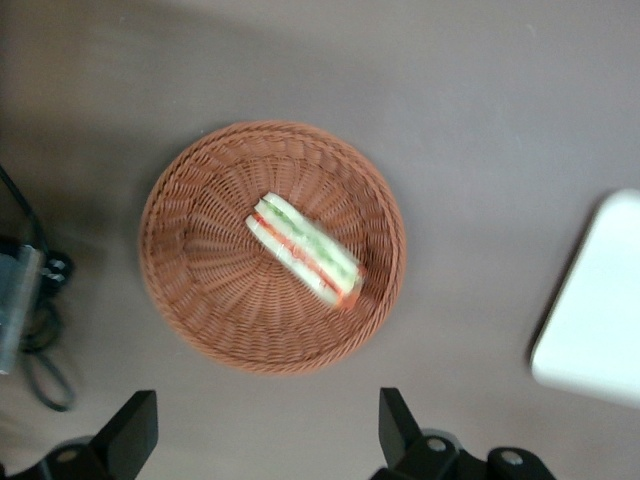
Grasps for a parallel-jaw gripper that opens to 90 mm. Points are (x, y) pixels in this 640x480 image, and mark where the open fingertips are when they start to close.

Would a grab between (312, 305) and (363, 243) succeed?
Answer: Yes

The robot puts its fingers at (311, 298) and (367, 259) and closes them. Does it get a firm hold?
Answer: Yes

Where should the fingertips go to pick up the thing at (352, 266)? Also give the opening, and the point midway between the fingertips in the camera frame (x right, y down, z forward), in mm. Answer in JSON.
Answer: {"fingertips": [[314, 307], [361, 239]], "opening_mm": 88, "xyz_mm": [16, 30, 400]}

